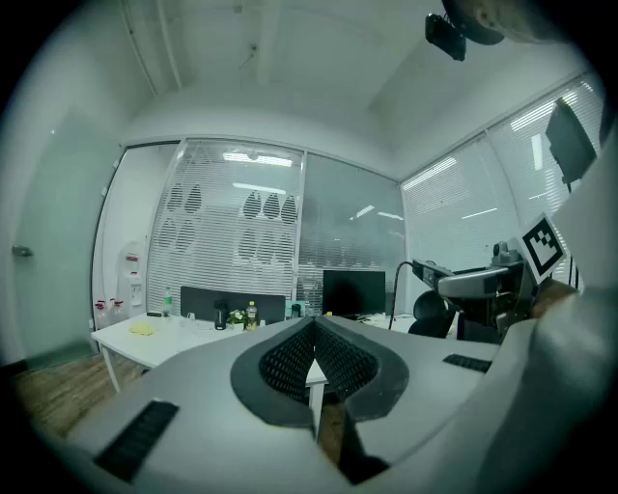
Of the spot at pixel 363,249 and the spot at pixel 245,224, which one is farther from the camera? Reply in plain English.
In terms of distance to the camera, between the spot at pixel 245,224 and the spot at pixel 363,249 the larger belongs to the spot at pixel 363,249.
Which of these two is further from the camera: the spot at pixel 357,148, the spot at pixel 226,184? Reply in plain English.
Of the spot at pixel 357,148 and the spot at pixel 226,184, the more remote from the camera is the spot at pixel 357,148.
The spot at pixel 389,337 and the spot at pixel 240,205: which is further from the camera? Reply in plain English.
Of the spot at pixel 389,337 and the spot at pixel 240,205, the one with the larger depth is the spot at pixel 240,205.
